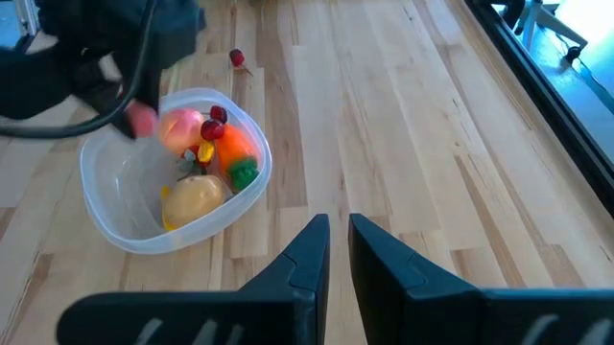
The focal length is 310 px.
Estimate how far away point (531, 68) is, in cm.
44.2
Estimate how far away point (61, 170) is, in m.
0.35
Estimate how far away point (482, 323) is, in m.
0.04
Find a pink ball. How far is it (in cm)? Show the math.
Position in the image: (182, 121)
Edges: (178, 154), (183, 109)
Apparent size = √((183 − 178)² + (154 − 109)²) = 45 px
Actual size ≈ 5.0 cm
Distance from the camera = focal length × actual size / apparent size = 310 × 5.0 / 45 = 34.4 cm
